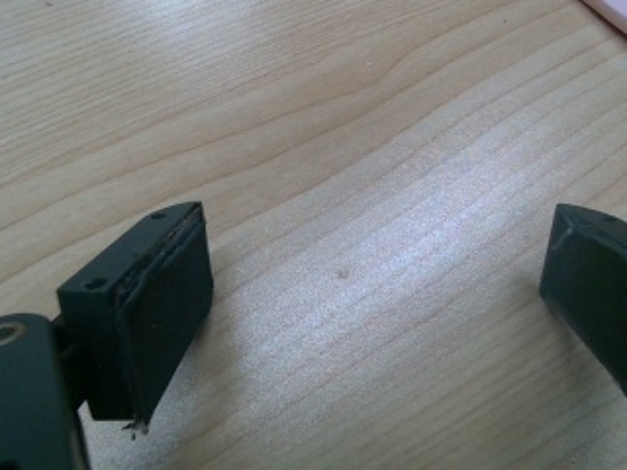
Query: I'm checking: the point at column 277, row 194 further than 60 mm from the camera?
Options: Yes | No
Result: Yes
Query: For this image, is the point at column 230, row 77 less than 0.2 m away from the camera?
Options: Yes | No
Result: Yes
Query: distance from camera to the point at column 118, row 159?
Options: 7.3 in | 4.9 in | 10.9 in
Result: 4.9 in
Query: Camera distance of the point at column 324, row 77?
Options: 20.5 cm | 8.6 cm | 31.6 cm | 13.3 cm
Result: 13.3 cm
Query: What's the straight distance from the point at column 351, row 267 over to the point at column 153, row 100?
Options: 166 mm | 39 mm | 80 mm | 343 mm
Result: 80 mm
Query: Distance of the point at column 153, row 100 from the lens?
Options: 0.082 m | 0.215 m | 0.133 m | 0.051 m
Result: 0.133 m
